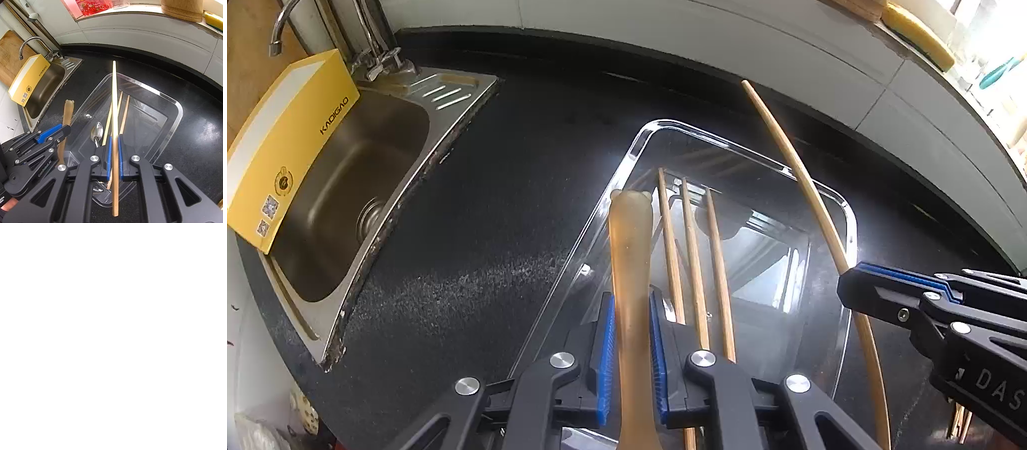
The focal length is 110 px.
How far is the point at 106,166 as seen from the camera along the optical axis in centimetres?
7.2

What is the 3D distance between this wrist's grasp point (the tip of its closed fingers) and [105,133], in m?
0.121

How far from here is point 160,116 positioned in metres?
0.227

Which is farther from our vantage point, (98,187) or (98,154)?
(98,187)

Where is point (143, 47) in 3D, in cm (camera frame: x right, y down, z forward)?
(9.3, -18.8, 25.9)

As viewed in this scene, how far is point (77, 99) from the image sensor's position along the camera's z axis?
1.091 ft

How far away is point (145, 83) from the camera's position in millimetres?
274

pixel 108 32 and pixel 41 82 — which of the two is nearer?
pixel 108 32

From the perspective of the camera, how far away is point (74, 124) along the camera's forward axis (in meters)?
0.255

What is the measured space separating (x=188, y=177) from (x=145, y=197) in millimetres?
218

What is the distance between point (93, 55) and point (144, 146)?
39.7 centimetres

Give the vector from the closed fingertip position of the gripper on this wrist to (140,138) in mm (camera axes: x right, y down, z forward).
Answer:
(60, 23, 97)

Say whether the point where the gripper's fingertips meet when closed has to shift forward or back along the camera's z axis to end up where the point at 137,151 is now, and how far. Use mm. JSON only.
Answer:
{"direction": "forward", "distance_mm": 88}

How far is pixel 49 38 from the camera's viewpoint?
47.8cm

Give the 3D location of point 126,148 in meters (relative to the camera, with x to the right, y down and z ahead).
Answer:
(0.014, 0.035, 0.094)

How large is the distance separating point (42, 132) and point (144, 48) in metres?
0.327

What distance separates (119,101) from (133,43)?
18.4 centimetres

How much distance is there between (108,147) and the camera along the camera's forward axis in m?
0.096

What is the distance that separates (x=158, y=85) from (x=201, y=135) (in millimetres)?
176

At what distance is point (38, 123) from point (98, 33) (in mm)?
421

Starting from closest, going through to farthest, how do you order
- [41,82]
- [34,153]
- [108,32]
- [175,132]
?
[34,153], [175,132], [108,32], [41,82]

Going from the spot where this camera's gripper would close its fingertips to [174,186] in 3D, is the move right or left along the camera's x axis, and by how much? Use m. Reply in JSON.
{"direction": "right", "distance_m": 0.031}

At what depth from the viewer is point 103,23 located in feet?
0.804

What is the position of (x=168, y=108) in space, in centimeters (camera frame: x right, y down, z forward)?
(12.6, -0.6, 20.7)

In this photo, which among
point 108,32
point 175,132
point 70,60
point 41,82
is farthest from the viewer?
point 41,82

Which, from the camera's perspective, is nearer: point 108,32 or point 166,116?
point 166,116

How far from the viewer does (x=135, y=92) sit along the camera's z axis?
0.851 ft
